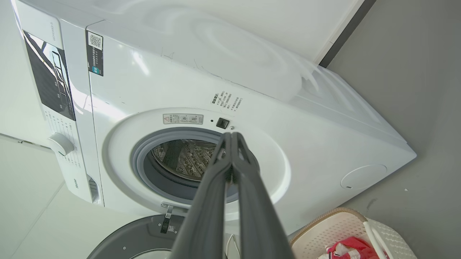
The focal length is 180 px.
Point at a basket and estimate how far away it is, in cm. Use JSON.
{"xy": [341, 224], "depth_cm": 45.0}
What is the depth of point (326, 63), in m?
0.843
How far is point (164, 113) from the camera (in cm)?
34.7
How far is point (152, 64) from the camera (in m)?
0.267
